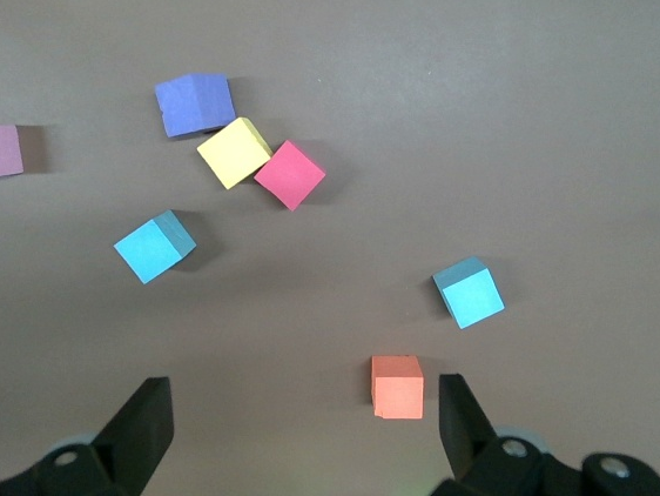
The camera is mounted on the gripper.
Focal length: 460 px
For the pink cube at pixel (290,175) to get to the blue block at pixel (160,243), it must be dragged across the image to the left.
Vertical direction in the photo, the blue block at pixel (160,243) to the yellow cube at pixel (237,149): up.
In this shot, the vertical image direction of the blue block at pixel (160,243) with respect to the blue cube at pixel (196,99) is down.
